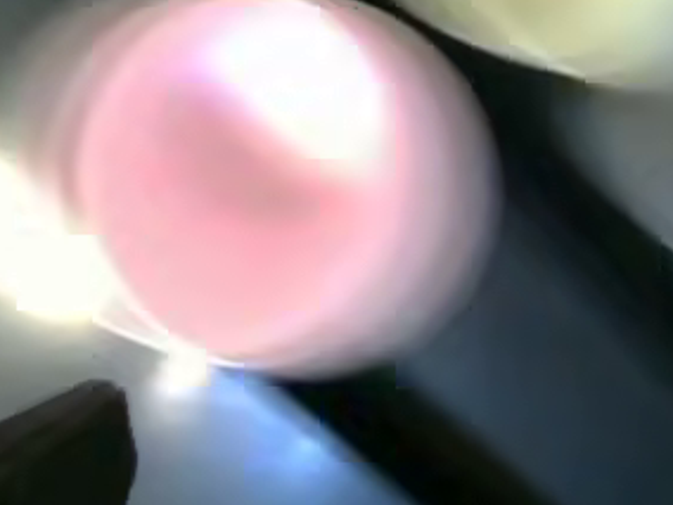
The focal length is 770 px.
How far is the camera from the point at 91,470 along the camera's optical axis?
97 mm

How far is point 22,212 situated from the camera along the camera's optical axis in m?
0.24

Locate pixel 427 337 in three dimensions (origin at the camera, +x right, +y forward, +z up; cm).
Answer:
(3.1, 25.3, -2.8)

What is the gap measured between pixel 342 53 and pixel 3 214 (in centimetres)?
12.9

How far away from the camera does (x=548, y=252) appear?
24.9 centimetres

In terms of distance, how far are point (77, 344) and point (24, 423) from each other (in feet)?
0.52

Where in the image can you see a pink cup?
[283, 169]

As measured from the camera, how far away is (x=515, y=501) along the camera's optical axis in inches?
10.54

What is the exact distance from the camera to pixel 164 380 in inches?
9.84

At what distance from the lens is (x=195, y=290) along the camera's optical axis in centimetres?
16.1

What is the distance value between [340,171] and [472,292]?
0.343 ft

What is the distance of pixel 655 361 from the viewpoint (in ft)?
0.85

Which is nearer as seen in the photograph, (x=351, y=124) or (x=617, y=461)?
(x=351, y=124)

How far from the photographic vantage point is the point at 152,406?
251 mm

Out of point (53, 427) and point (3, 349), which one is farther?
point (3, 349)

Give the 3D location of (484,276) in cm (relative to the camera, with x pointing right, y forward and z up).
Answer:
(4.9, 24.9, -0.8)

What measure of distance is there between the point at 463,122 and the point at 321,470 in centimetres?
12.3

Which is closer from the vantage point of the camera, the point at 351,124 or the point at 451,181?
the point at 351,124
